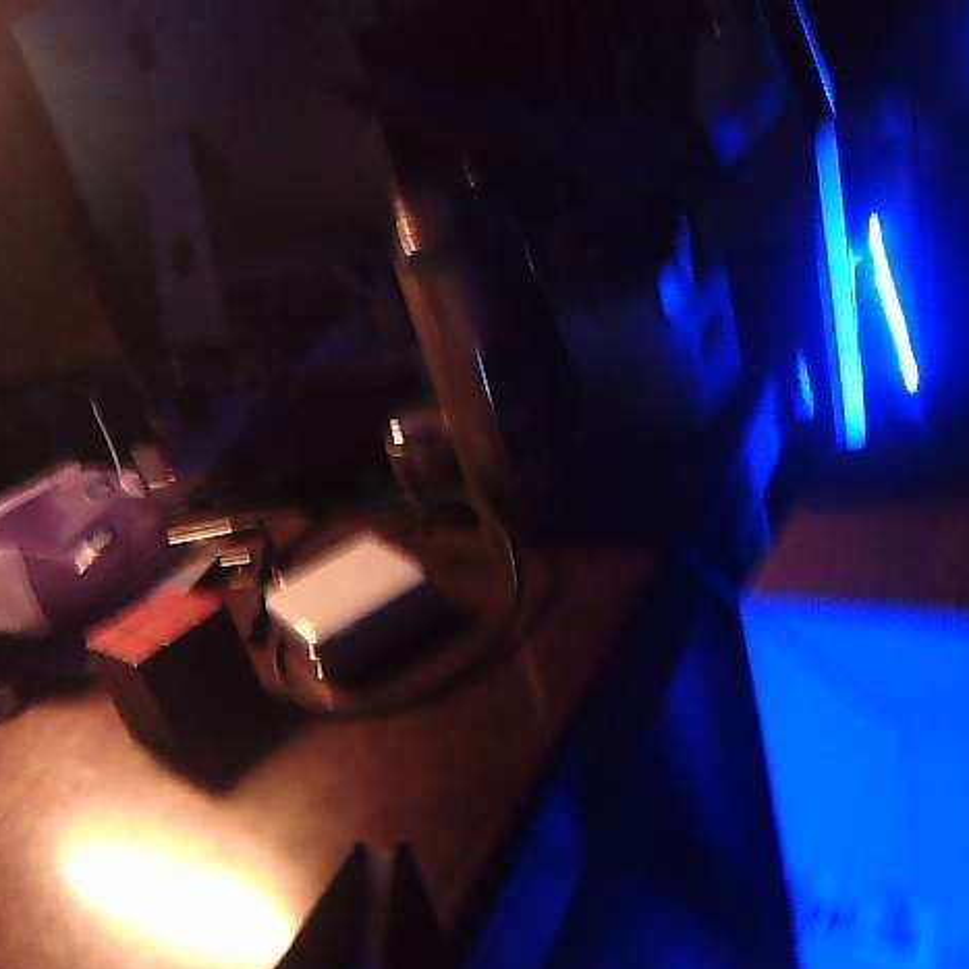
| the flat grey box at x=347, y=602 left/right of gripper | left |
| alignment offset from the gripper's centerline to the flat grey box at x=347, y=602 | left by 6.6 cm, down by 25.1 cm |
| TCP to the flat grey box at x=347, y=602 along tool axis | 36.2 cm |
